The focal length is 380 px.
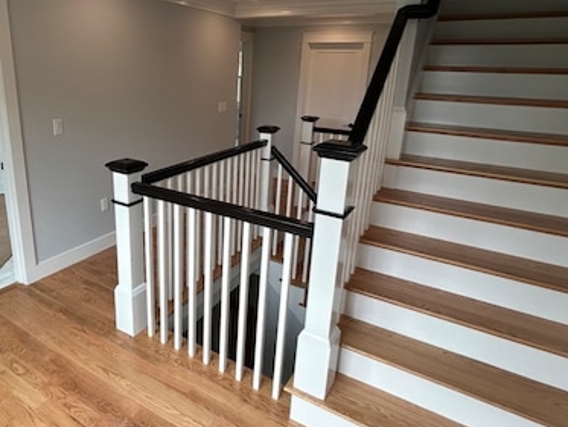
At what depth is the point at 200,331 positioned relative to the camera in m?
2.93

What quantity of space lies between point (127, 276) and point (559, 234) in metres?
2.14

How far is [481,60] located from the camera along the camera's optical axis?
2711 millimetres

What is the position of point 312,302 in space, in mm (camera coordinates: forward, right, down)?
(1693, 95, 362)

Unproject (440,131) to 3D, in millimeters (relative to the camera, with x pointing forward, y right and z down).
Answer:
(2454, 889, -502)

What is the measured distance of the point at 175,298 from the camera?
212 cm

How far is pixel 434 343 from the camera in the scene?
1.94 meters

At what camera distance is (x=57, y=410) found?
170 cm

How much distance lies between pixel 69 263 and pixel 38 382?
129 cm

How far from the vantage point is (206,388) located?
1943mm

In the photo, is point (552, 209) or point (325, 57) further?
point (325, 57)

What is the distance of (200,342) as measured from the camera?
2.90 m

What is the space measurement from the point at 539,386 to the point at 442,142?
1304 mm

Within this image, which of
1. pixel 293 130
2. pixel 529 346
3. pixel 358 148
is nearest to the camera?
pixel 358 148

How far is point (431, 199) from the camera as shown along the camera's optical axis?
2317mm

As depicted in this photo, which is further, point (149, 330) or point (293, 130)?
point (293, 130)

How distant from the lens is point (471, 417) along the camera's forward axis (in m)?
1.74

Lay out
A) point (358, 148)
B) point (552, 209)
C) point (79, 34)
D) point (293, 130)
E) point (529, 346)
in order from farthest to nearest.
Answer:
1. point (293, 130)
2. point (79, 34)
3. point (552, 209)
4. point (529, 346)
5. point (358, 148)

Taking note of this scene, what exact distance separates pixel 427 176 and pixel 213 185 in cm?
129

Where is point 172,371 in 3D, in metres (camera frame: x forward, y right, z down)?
(2.01, -0.60, 0.81)

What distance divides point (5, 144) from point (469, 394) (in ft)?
9.47

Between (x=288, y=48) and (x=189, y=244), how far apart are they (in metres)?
4.45

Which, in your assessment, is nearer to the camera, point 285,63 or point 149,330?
point 149,330
